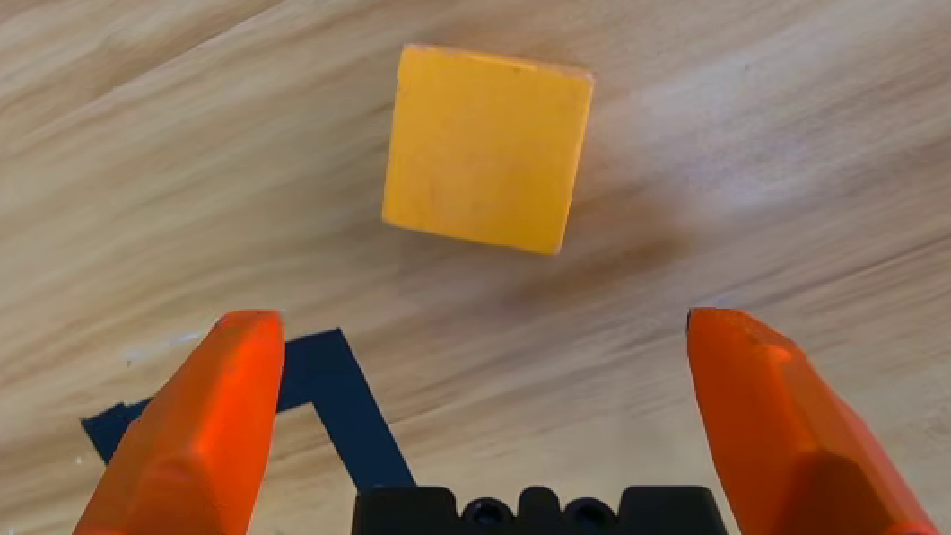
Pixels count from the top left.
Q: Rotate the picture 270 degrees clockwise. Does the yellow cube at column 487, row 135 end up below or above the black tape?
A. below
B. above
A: B. above
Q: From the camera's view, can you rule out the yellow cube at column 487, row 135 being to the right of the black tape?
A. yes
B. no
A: B. no
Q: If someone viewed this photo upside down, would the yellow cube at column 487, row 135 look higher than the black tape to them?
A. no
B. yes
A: A. no
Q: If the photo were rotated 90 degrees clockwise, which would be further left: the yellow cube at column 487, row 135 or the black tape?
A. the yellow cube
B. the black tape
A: B. the black tape
